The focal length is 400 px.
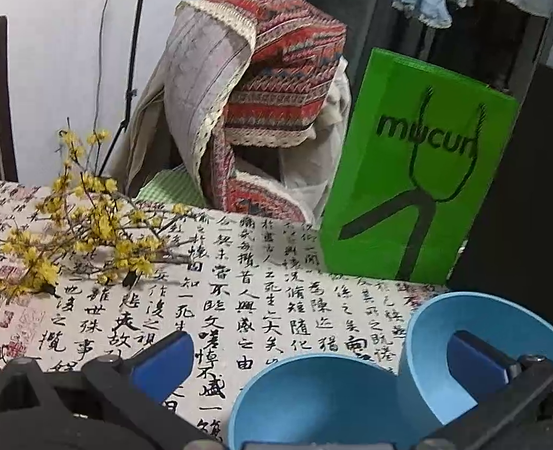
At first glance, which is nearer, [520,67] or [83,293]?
[83,293]

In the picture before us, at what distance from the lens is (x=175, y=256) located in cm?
47.4

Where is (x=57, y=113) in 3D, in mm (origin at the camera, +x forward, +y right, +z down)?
(1389, -892, -445)

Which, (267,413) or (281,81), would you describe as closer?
(267,413)

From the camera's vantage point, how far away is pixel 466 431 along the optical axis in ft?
0.20

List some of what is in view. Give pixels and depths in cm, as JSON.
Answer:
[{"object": "calligraphy-print tablecloth", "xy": [229, 287], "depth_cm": 45.7}, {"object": "green paper bag", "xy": [411, 185], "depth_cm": 44.9}]

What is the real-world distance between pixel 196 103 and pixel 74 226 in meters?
0.49

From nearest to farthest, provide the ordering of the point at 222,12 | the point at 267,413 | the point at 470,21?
the point at 267,413, the point at 222,12, the point at 470,21

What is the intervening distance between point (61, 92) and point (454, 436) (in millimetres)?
1704

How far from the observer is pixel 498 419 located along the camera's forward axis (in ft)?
0.20

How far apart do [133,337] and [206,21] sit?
0.81m

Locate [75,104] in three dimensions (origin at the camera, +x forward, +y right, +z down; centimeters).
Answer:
(152.6, -88.6, -52.0)

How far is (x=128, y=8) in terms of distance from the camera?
139.3 centimetres

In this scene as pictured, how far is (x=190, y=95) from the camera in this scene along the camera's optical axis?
0.87m

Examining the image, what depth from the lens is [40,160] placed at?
1328 mm

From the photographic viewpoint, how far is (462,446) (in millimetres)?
55

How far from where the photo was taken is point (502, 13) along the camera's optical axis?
2414 millimetres

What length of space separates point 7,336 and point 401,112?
0.47 meters
